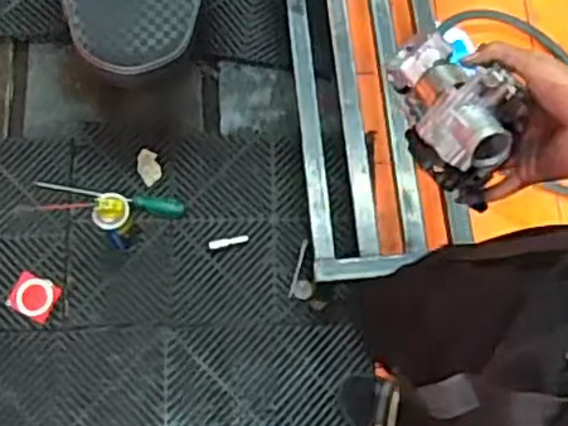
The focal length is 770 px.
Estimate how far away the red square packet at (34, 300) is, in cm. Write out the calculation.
Edges: (13, 285), (54, 308)
Real span across the view ≈ 9.0 cm
Apparent span = √((54 - 13)² + (308 - 285)²) = 47 px
Depth = focal length · real span / apparent span = 770 · 9.0 / 47 = 147.4 cm
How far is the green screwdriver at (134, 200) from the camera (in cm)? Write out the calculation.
Edges: (34, 181), (184, 213)
Real span across the view ≈ 30.6 cm
Apparent span = √((184 - 34)² + (213 - 181)²) = 153 px
Depth = focal length · real span / apparent span = 770 · 30.6 / 153 = 154.0 cm
